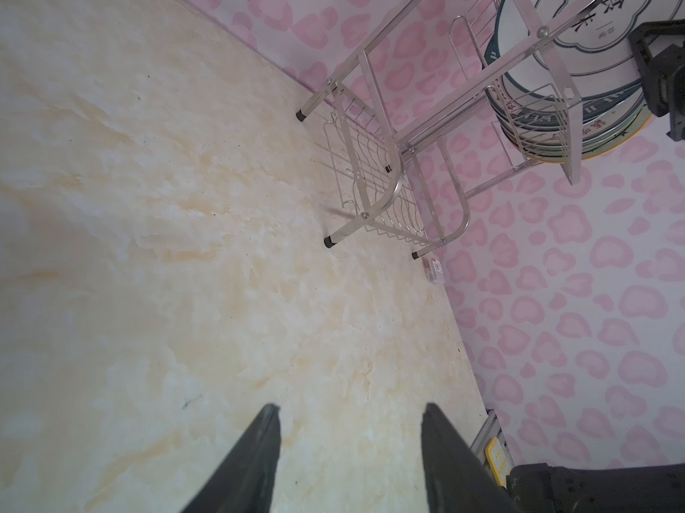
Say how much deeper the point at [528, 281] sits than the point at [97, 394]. around 51.5 cm
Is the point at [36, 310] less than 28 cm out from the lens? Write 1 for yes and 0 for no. 1
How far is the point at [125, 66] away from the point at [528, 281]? around 83.9 cm
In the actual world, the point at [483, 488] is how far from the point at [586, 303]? around 78.5 cm
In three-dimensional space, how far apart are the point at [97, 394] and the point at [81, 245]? around 10.1 cm
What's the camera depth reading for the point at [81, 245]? around 21.8 cm
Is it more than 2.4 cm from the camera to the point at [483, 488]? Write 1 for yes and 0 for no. 1
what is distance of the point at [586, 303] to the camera around 63.9 cm
